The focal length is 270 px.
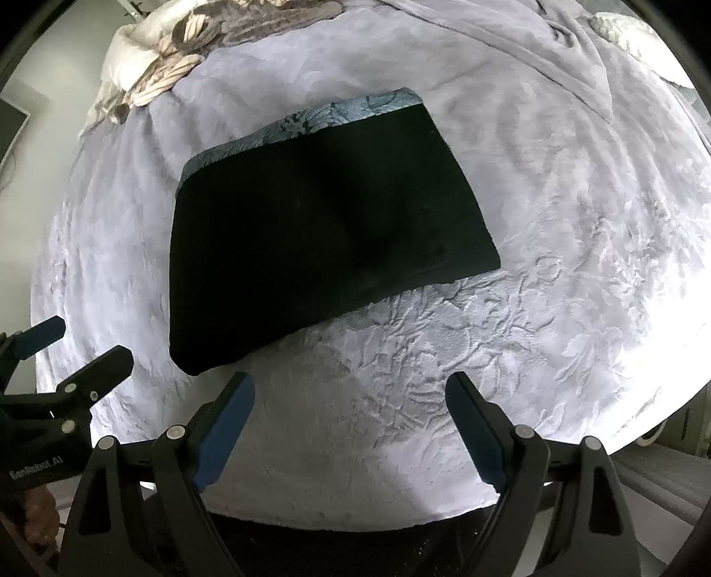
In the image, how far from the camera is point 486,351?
22.0 cm

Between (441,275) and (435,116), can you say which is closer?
(441,275)

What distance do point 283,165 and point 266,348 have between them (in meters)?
0.174

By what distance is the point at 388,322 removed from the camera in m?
0.244

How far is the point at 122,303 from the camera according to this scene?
0.290m

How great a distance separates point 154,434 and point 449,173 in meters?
0.436

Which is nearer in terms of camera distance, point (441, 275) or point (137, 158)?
point (441, 275)

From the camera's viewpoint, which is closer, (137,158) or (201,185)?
(201,185)

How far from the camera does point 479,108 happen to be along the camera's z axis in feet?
0.873

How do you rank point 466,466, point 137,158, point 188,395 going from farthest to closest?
point 137,158
point 188,395
point 466,466

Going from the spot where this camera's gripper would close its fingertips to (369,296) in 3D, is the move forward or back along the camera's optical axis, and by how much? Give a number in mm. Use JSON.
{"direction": "forward", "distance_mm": 90}

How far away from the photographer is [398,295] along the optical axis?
0.249 m

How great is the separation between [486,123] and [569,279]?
217mm

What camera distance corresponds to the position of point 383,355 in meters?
0.236

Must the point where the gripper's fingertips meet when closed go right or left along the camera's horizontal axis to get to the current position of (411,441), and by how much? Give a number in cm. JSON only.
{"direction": "right", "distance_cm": 5.0}

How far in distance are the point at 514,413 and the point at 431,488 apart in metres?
0.099

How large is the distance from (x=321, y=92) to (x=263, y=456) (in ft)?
1.464

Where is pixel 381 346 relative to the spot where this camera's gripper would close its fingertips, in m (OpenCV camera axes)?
(0.027, 0.003, 0.109)

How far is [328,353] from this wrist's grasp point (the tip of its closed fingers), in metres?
0.119

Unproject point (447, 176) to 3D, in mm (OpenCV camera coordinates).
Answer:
(85, -109, 210)

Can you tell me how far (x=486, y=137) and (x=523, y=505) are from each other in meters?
0.354

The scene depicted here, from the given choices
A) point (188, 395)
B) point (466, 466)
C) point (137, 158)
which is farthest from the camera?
point (137, 158)

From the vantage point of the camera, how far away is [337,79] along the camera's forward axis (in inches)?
11.66

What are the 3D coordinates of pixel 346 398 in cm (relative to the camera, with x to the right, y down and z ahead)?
(-0.3, 8.4, 23.0)

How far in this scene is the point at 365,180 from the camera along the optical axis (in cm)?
21.7

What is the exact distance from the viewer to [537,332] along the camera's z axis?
0.216m

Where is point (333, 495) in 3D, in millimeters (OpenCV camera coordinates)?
(-15, 176, 205)
